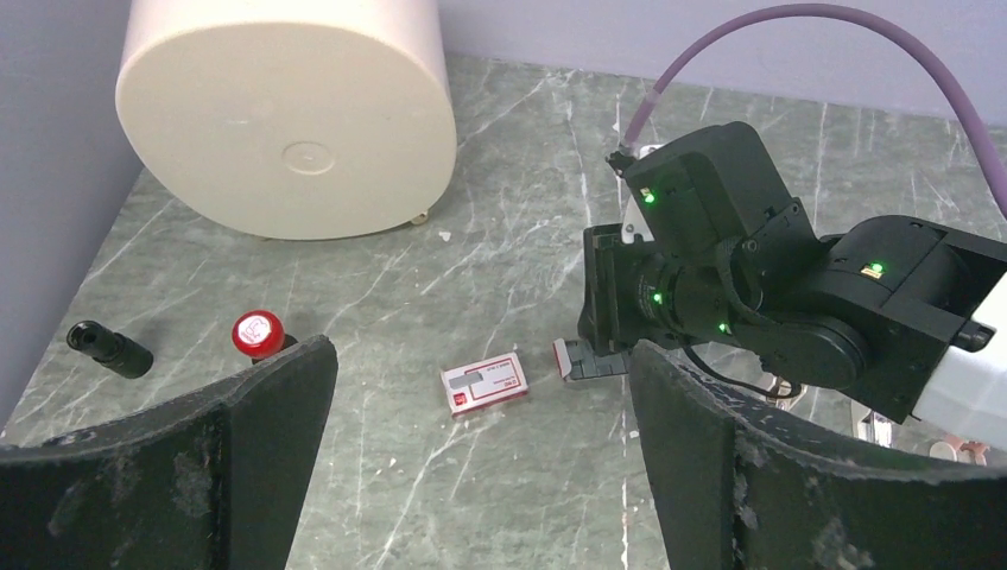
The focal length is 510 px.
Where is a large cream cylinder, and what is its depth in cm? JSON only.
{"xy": [284, 95], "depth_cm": 33.3}
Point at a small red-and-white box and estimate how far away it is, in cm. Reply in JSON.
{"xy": [483, 382], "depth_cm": 43.8}
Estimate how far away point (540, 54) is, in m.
0.639
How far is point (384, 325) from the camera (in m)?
0.472
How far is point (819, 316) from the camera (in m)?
0.229
